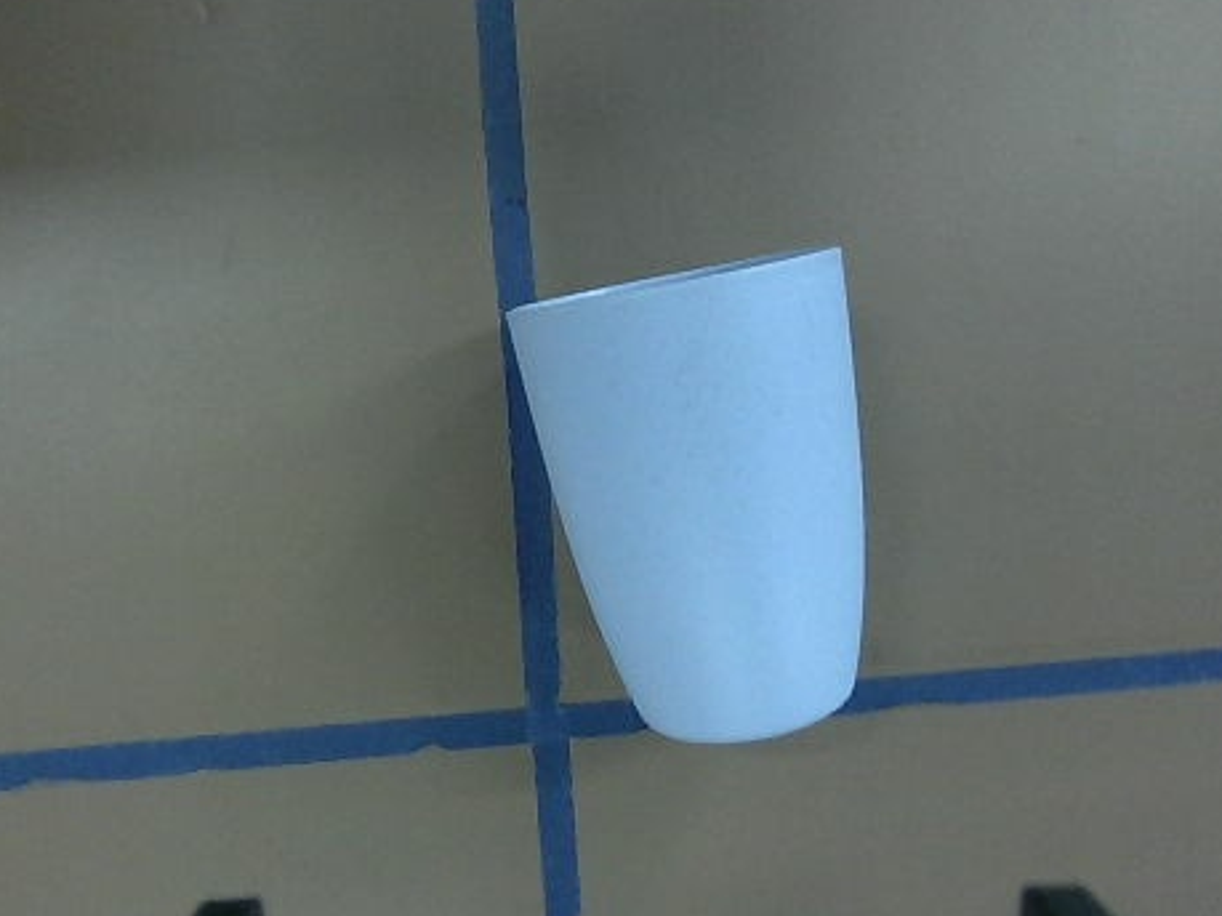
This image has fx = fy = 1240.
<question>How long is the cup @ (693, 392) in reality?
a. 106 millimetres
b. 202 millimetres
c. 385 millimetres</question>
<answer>a</answer>
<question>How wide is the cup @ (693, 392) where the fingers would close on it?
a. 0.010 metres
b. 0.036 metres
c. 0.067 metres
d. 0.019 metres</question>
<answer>c</answer>
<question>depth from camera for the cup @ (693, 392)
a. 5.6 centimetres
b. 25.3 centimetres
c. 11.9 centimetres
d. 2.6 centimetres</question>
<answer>b</answer>
